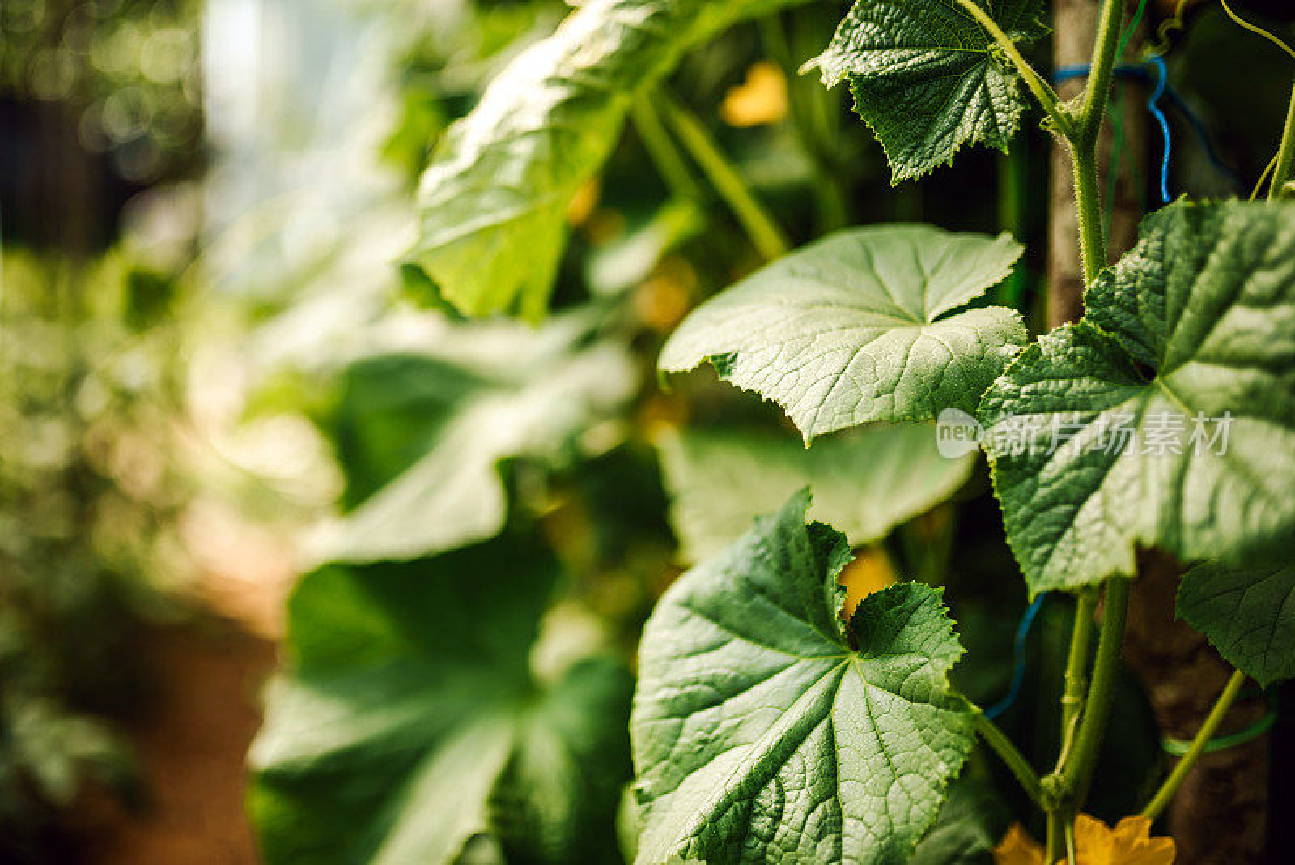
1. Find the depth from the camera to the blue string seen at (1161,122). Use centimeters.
Close to 47.3cm.
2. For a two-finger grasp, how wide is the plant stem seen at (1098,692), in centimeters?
The plant stem seen at (1098,692): about 0.9cm.
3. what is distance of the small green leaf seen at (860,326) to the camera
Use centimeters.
Estimated at 42.7cm.
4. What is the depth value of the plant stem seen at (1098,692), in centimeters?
Somewhere near 42.6cm.
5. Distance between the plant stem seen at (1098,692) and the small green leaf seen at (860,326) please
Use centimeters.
Just about 14.5cm.
